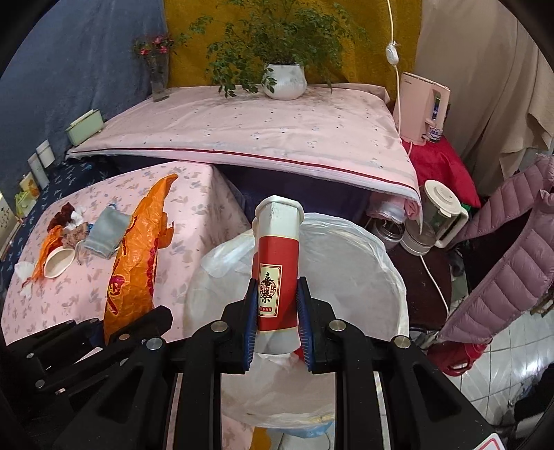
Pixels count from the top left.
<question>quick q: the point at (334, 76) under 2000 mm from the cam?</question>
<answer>yes</answer>
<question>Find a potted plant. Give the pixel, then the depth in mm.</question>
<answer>(284, 81), 586 mm</answer>
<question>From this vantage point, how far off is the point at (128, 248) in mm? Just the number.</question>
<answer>109</answer>
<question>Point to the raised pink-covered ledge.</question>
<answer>(277, 127)</answer>
